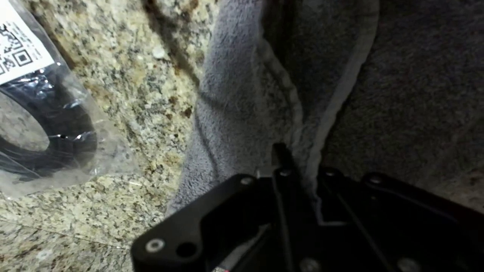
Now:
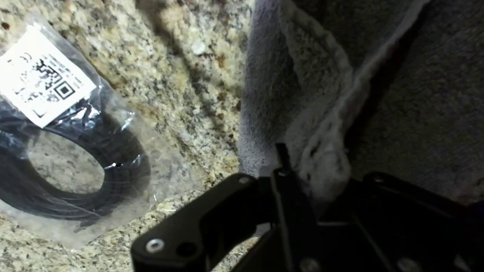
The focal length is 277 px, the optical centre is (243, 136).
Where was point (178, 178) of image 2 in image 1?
[121, 159]
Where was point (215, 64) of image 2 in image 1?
[171, 71]
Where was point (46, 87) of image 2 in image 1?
[4, 51]
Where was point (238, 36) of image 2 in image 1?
[195, 53]
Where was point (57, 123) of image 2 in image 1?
[10, 86]
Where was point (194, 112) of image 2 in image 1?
[145, 106]
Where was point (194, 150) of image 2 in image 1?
[140, 139]
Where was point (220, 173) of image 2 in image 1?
[160, 165]
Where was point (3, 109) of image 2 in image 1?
out of view
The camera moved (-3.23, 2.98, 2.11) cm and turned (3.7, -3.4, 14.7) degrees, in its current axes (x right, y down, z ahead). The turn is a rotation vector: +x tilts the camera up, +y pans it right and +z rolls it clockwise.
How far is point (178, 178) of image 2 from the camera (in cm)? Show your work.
Same point in image 1: (121, 159)
Lens distortion: small
With the camera's turn undone = (121, 159) rotated by (-3.7, 3.4, -14.7) degrees = (151, 204)
Disparity in x = 151 - 178 = -27 px
Pixels from centre = 151 - 243 = -92 px
Depth = (focal length × move right - pixels from centre × move ahead) / disparity = (277 × (-3.23) - (-92) × 2.11) / (-27) = (-894.71 - (-194.12)) / (-27) = -700.59 / (-27) = 25.9 cm
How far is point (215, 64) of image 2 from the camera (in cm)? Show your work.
Same point in image 1: (171, 71)
Lens distortion: small
With the camera's turn undone = (171, 71) rotated by (-3.7, 3.4, -14.7) degrees = (177, 108)
Disparity in y = 108 - 64 = 44 px
Pixels from centre = 108 - 136 = -28 px
Depth = (focal length × move down - pixels from centre × move ahead) / disparity = (277 × 2.98 - (-28) × 2.11) / 44 = (825.46 - (-59.08)) / 44 = 884.54 / 44 = 20.1 cm
